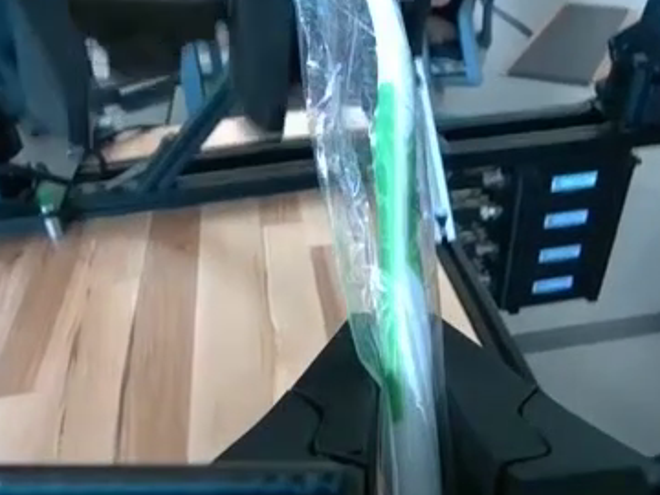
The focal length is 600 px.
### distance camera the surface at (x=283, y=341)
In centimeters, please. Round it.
Somewhere near 39 centimeters.

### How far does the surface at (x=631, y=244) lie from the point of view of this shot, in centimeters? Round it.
181 centimeters.

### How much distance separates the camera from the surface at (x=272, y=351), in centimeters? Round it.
38 centimeters or so.

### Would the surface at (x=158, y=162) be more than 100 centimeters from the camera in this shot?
no

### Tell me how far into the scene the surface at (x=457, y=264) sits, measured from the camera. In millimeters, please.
Estimated at 442 millimeters.

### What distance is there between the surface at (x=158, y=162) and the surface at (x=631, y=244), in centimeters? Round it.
It comes to 169 centimeters.

